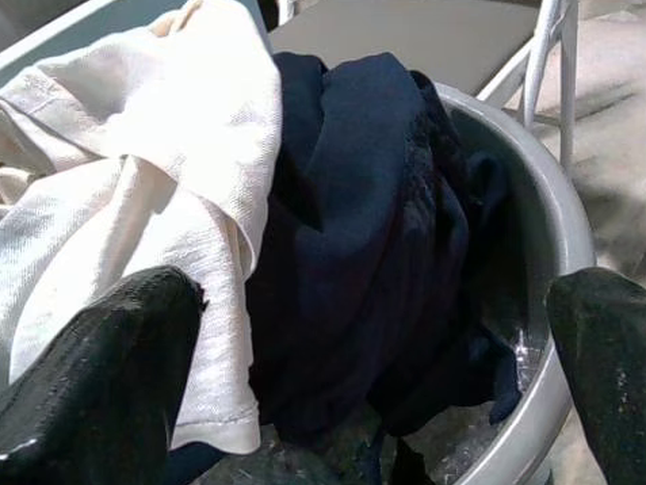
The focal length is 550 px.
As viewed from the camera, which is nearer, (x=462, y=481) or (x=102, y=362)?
(x=102, y=362)

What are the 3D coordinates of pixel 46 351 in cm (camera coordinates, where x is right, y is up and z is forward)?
(-3.6, -1.4, 7.2)

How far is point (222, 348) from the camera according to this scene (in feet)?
0.445

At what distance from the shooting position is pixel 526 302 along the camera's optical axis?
267 millimetres

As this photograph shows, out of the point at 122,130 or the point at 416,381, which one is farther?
the point at 416,381

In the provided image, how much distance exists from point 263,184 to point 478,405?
0.156m

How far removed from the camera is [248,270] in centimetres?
14.4

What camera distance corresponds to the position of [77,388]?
0.215ft

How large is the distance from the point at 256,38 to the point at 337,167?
0.176 ft

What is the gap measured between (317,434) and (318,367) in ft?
0.076

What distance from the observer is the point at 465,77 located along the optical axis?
633 mm

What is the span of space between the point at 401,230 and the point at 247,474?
0.107 metres

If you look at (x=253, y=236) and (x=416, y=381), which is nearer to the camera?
(x=253, y=236)

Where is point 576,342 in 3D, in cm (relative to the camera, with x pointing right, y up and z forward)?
(4.3, -1.7, 8.8)

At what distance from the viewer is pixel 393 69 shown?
0.239 m

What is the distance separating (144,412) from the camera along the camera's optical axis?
0.077 metres

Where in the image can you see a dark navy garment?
[360, 205]

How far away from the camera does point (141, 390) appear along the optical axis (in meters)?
0.076
